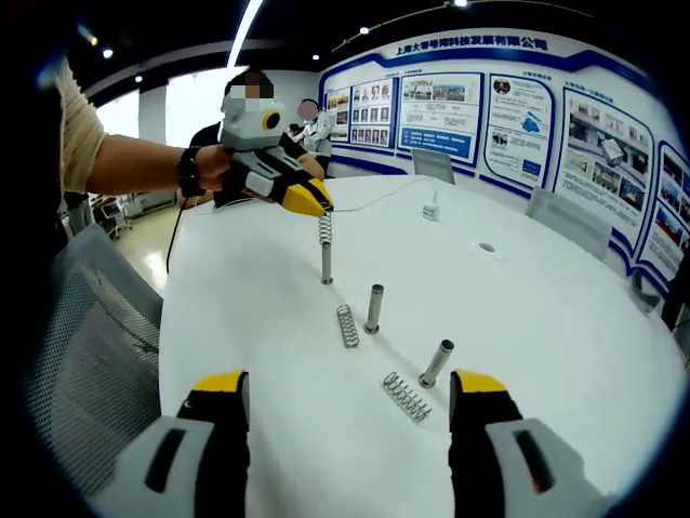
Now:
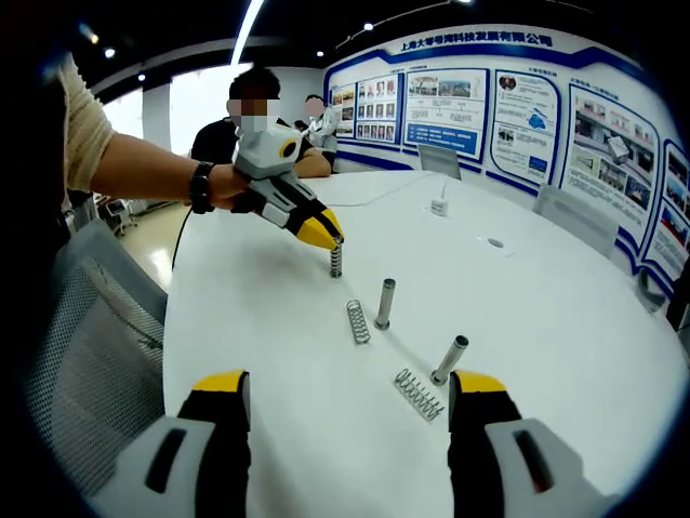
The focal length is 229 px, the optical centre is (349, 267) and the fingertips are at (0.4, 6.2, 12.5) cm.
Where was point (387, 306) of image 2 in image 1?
[376, 311]
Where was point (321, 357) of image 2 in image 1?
[313, 360]
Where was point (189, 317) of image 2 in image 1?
[185, 319]
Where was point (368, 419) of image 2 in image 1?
[358, 420]
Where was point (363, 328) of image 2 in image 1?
[352, 332]
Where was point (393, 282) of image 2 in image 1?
[381, 288]
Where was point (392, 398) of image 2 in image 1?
[382, 400]
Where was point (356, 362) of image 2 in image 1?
[346, 366]
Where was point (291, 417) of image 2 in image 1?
[286, 418]
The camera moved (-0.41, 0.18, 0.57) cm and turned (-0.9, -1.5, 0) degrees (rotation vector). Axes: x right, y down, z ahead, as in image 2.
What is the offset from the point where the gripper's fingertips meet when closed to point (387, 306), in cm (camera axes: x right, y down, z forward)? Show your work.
Same point in image 1: (376, 311)
Lens distortion: small
Corrected for the turn = (376, 311) rotated by (0.9, 1.5, 0) degrees = (382, 307)
Disparity in x = 382 − 387 = -5 px, too small to triangulate
Depth ≈ 21.6 cm
Right of the camera ≈ 3.7 cm
Down from the camera ≈ 3.8 cm
Offset = (right, down, depth) − fingertips = (3.7, 3.8, 21.6) − (0.4, 6.2, 12.5) = (3.3, -2.4, 9.1) cm
Between the fingers? no
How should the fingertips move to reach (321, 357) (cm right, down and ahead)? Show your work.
Same point in image 1: (313, 360)
Lens distortion: small
Corrected for the turn = (313, 360) rotated by (0.9, 1.5, 0) degrees = (319, 355)
Disparity in x = 319 − 321 = -2 px, too small to triangulate
Depth ≈ 20.0 cm
Right of the camera ≈ -2.6 cm
Down from the camera ≈ 8.4 cm
Offset = (right, down, depth) − fingertips = (-2.6, 8.4, 20.0) − (0.4, 6.2, 12.5) = (-3.0, 2.2, 7.5) cm
Between the fingers? no
